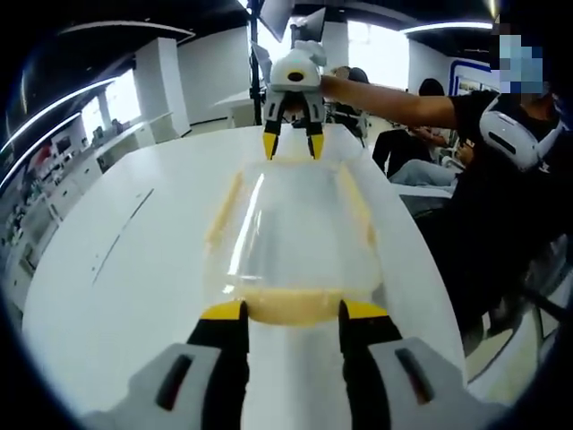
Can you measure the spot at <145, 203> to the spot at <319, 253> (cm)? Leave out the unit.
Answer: 40.8
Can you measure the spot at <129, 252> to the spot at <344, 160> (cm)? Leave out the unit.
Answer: 50.2
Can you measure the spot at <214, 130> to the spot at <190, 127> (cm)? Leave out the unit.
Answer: 123.5
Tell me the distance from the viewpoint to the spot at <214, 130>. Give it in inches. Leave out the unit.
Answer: 134.8
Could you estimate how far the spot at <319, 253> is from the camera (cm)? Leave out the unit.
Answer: 21.9
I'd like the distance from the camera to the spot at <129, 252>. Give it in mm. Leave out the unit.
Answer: 244
